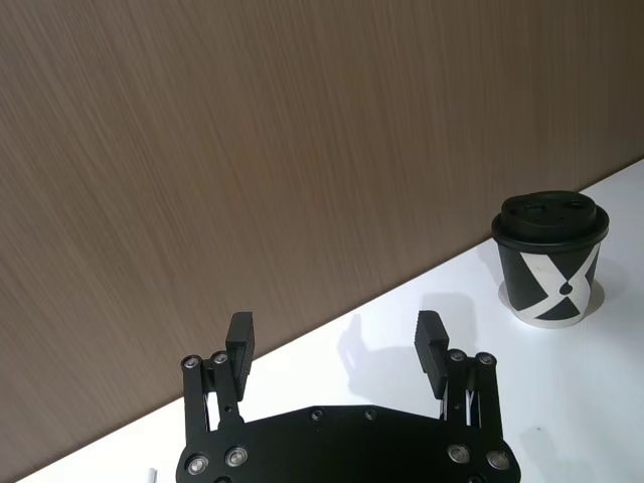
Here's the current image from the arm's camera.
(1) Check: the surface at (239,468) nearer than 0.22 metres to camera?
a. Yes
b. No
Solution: a. Yes
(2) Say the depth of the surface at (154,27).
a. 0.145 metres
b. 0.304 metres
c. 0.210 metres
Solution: b. 0.304 metres
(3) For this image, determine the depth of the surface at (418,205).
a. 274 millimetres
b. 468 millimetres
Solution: b. 468 millimetres
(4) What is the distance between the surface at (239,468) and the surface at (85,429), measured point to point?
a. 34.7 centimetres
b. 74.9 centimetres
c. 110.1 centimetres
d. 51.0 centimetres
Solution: a. 34.7 centimetres
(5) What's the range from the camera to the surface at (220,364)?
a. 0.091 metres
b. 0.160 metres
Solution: b. 0.160 metres
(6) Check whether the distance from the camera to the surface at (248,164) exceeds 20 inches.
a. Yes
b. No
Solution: b. No
